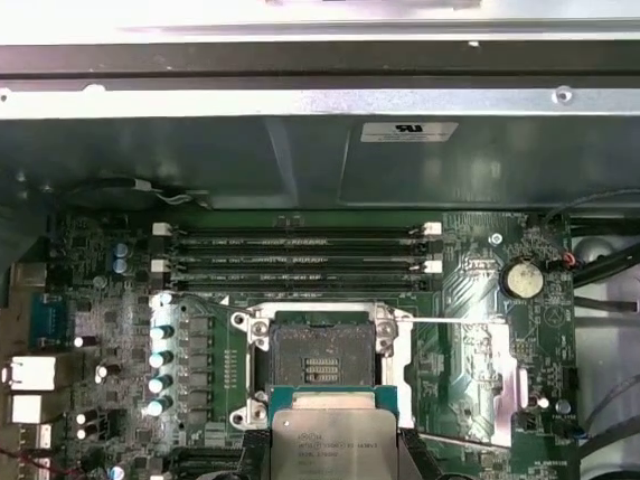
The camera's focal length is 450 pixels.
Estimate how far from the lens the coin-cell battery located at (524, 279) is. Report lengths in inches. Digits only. 9.7
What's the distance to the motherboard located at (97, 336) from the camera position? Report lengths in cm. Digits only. 25.4
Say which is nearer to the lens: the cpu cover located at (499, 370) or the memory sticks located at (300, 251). cpu cover
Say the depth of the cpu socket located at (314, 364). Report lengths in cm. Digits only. 24.7
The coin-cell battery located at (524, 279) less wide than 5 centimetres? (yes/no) yes
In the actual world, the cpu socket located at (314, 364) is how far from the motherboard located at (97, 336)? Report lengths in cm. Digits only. 12.6
